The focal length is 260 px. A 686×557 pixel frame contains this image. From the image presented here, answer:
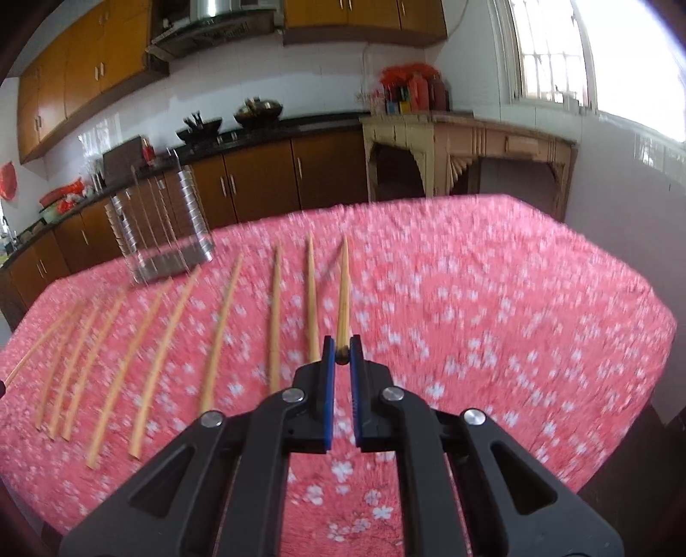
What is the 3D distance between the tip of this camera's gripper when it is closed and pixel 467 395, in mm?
94

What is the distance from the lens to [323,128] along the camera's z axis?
1212mm

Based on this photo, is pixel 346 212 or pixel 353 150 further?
pixel 353 150

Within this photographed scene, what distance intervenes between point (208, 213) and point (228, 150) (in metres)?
0.369

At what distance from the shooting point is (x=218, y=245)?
0.372 meters

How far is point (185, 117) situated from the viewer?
1.367 meters

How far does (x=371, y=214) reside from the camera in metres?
0.428

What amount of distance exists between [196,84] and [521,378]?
2.154 m

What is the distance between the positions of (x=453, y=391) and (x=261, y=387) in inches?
5.20

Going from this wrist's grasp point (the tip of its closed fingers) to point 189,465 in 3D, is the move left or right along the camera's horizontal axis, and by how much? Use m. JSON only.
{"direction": "left", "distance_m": 0.036}

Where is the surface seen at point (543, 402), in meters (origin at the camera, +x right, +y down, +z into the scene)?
(0.143, 0.087, 0.130)

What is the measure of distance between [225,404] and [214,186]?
1.366m

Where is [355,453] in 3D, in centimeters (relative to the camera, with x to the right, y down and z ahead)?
(0.8, 10.0, 12.8)

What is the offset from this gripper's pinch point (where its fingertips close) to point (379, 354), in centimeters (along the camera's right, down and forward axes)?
(2.7, 1.9, 5.9)

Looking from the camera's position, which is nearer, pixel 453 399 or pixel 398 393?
pixel 398 393

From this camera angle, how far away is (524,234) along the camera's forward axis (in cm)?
34.2

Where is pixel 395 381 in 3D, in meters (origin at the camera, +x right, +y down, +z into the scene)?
(0.036, 0.069, 0.167)

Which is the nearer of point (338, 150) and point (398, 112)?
point (338, 150)

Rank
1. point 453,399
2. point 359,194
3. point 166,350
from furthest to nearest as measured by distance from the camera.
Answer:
1. point 359,194
2. point 166,350
3. point 453,399

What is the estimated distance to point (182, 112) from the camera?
4.390 feet

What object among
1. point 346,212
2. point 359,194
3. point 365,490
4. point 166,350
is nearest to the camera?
point 365,490

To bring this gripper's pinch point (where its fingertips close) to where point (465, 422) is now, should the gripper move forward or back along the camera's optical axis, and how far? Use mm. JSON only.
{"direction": "back", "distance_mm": 72}

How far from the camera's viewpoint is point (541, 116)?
32.28 inches

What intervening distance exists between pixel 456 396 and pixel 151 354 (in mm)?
259

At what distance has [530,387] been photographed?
0.468 ft

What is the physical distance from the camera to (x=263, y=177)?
1281mm

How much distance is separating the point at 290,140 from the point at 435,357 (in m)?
1.329
